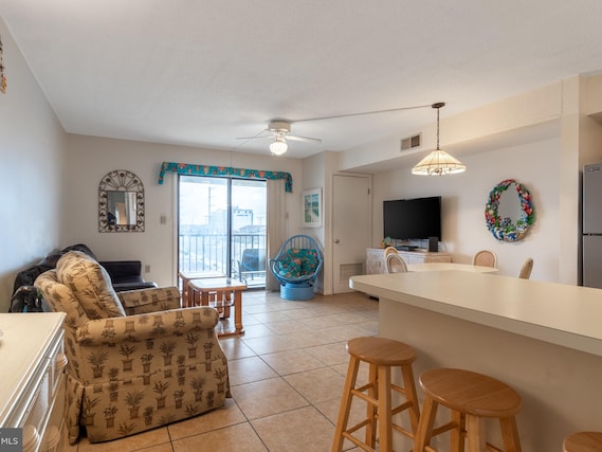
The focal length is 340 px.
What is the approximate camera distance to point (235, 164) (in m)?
5.70

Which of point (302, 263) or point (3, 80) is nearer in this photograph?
point (3, 80)

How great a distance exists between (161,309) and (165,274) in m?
2.48

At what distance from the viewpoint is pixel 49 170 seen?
3.40m

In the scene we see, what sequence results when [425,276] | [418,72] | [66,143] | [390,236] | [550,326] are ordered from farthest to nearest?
[390,236] > [66,143] > [418,72] > [425,276] > [550,326]

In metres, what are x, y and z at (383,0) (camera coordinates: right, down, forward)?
(0.46, -1.25, 1.90)

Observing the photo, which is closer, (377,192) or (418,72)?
(418,72)

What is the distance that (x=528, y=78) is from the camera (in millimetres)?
2888

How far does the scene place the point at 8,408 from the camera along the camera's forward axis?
0.72m

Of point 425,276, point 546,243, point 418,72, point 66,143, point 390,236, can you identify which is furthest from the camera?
point 390,236

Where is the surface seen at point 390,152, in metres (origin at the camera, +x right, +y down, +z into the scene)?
(1.22, -1.00, 4.66)

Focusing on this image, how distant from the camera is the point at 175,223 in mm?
5244

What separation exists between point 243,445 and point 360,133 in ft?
12.7

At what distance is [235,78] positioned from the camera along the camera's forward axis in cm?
285

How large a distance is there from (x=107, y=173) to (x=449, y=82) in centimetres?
448

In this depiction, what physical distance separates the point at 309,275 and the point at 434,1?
4146 millimetres

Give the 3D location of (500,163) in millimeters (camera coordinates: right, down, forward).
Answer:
(2397, -750, 4159)

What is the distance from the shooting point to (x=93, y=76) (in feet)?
9.17

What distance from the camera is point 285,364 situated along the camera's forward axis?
2883 millimetres

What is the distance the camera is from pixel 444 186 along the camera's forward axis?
485cm

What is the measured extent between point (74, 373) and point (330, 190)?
4.46 meters

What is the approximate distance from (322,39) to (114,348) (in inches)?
91.6

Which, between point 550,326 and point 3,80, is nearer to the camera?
point 550,326
